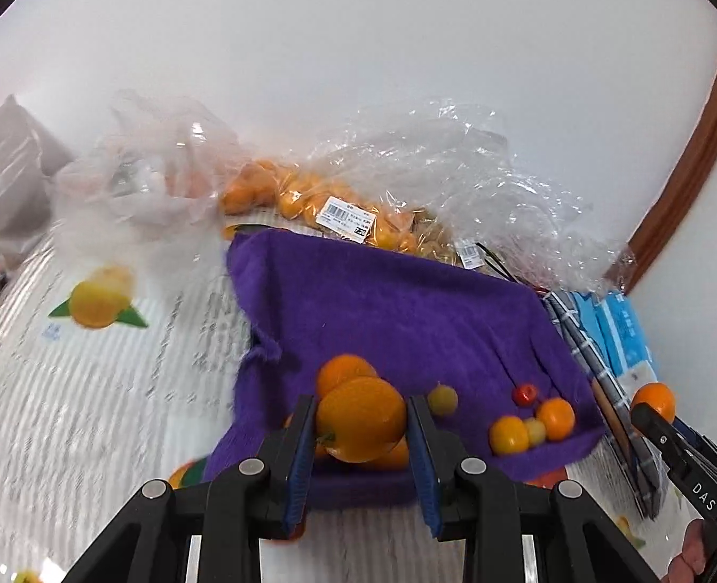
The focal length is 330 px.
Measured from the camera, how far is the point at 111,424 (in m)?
0.14

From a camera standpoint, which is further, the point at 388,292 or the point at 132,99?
the point at 388,292

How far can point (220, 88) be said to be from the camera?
1.070 ft

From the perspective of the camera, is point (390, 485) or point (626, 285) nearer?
point (390, 485)

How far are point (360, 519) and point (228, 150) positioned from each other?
32.9 cm

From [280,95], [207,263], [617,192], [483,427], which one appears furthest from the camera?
[617,192]

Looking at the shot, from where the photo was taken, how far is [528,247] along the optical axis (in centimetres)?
46.3

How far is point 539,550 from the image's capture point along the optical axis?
52 mm

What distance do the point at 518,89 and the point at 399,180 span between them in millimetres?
232

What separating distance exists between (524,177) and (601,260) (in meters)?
0.30

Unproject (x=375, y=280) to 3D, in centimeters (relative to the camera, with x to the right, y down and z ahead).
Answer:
(1.6, -1.0, 31.3)

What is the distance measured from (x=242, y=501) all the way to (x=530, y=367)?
33.2cm

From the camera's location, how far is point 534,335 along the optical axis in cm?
34.2

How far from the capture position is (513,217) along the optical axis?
0.45 meters

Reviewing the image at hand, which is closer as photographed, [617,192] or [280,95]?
[280,95]

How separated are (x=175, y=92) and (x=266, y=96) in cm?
12.2

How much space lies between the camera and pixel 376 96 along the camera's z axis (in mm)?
363

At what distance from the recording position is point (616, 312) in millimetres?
390

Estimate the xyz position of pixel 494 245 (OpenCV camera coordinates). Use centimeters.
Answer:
(18.1, -6.4, 41.2)

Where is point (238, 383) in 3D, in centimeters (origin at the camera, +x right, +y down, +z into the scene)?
(-6.3, 4.7, 16.0)

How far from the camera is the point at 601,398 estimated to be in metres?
0.29

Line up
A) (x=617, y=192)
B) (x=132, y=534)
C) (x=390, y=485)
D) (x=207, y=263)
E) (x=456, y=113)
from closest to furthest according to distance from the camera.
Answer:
(x=132, y=534), (x=390, y=485), (x=207, y=263), (x=456, y=113), (x=617, y=192)
